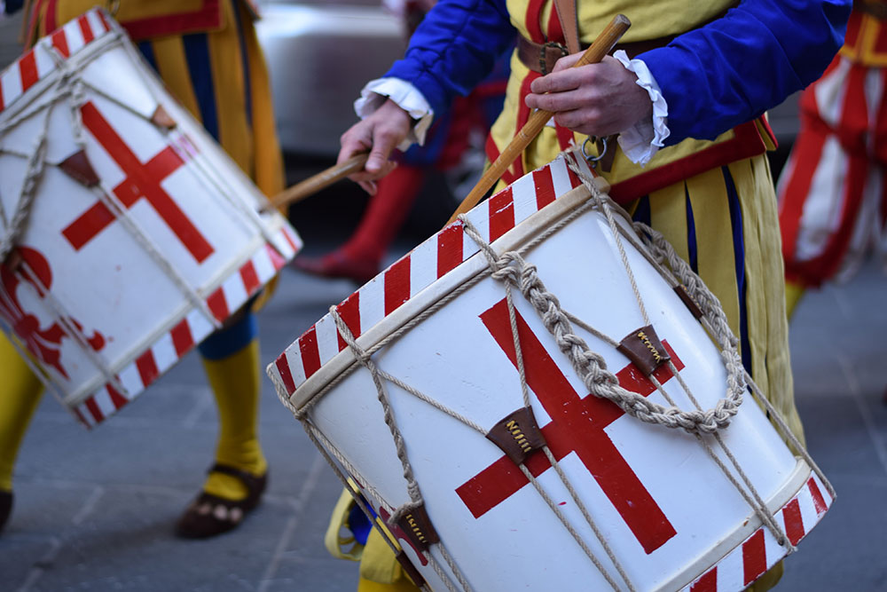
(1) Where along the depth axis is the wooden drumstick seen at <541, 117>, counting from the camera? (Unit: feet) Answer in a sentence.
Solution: The z-distance from the camera to the wooden drumstick seen at <541, 117> is 5.2 feet.
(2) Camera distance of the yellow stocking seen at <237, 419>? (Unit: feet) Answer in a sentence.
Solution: The distance between the lens and the yellow stocking seen at <237, 419> is 7.7 feet.
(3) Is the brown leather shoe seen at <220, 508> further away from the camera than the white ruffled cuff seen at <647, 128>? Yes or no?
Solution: Yes.
